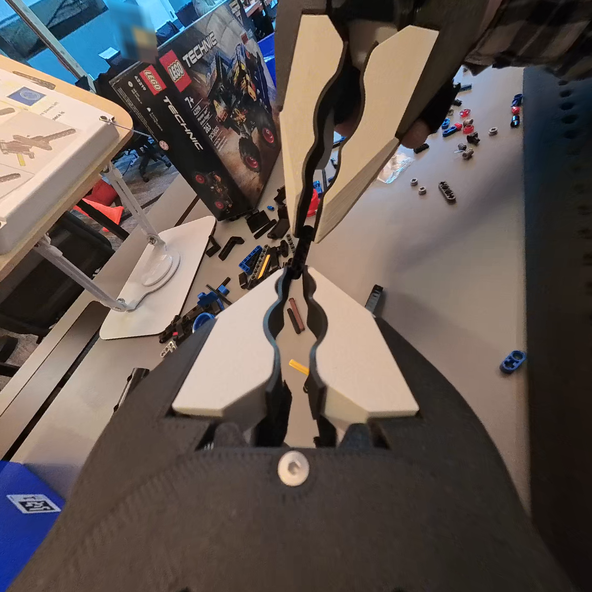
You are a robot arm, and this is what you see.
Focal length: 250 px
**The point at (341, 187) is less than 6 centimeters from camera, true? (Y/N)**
N

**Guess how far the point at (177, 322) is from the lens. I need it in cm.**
31.1

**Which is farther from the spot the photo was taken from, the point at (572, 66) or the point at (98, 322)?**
point at (98, 322)

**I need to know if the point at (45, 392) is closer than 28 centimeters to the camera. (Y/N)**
N

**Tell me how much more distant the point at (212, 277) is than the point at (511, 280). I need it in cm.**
16.0

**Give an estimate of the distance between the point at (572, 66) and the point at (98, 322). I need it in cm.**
61.7

